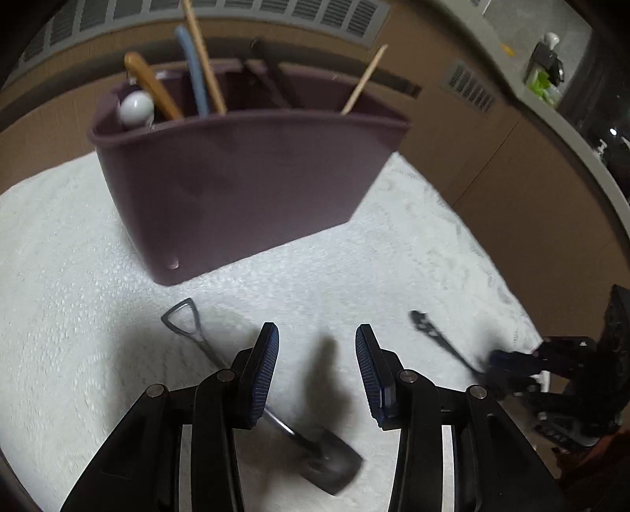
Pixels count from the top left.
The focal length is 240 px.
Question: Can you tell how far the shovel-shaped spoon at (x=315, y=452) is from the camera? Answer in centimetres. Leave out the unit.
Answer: 12.1

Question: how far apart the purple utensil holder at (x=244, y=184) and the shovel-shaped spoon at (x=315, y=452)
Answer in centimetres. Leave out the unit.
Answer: 16.7

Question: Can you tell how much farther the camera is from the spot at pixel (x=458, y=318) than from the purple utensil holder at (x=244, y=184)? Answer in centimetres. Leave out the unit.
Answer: 8.4

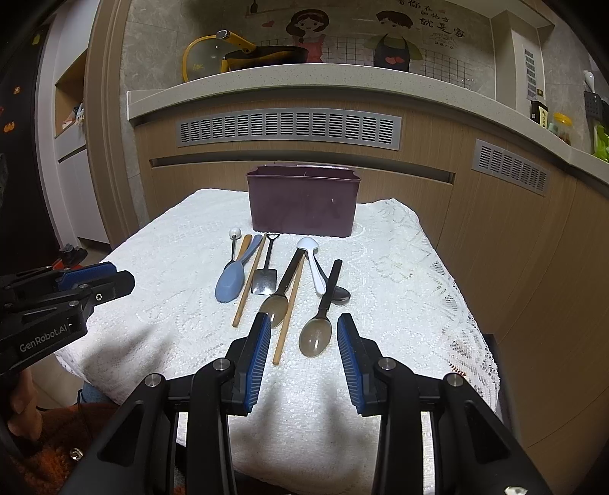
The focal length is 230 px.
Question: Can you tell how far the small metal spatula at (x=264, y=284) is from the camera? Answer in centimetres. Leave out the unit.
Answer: 30.0

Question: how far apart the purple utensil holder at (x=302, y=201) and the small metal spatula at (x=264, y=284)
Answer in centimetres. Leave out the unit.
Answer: 15.6

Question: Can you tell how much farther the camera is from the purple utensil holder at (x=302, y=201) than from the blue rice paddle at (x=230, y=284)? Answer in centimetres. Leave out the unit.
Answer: 9.8

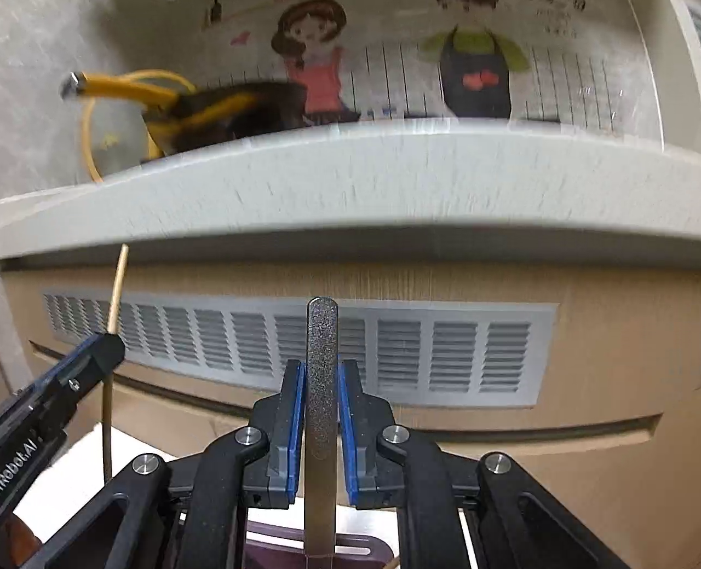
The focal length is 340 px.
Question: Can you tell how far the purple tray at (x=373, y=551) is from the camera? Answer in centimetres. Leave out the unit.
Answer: 15.7

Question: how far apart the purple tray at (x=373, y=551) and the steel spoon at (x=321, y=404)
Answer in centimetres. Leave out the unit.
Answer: 12.6

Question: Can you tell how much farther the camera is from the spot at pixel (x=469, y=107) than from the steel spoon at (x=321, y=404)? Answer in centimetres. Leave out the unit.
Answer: 56.3

